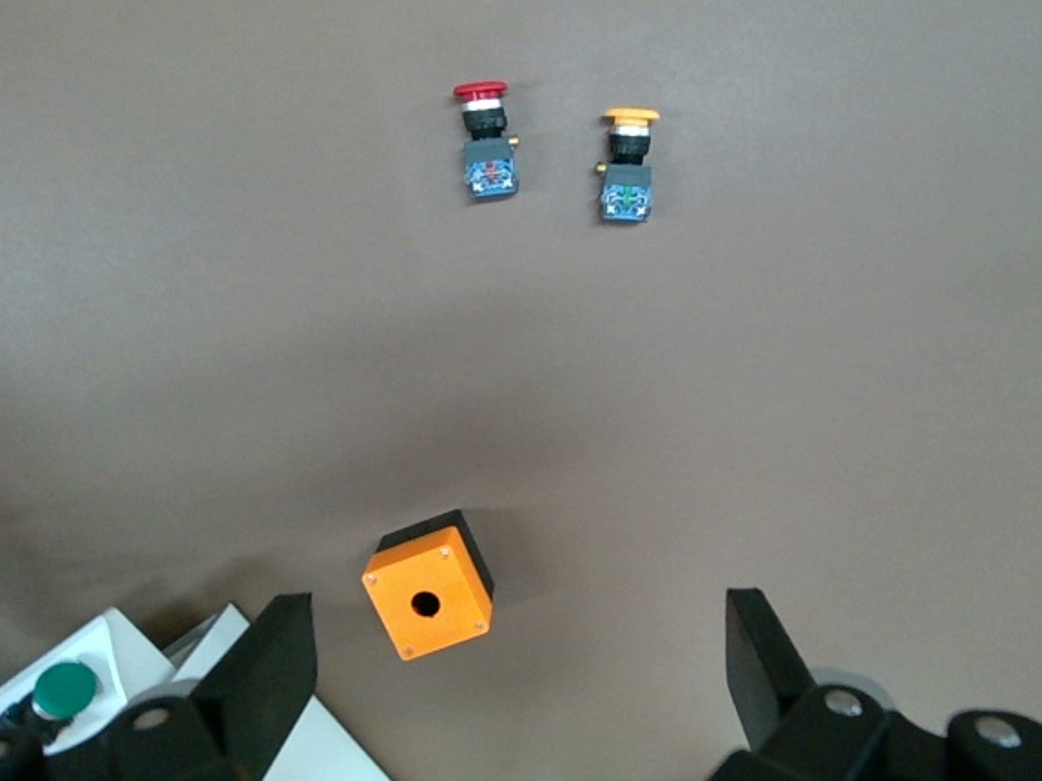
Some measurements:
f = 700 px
<question>Is this statement true or false: the green button at [64, 689] is smaller than the orange box at [426, 580] in real life?</question>
<answer>True</answer>
<question>If a robot planned a grasp for the green button at [64, 689] assuming it was the size of the orange box at [426, 580], would it underestimate or overestimate the object's width?</question>
<answer>Overestimate</answer>
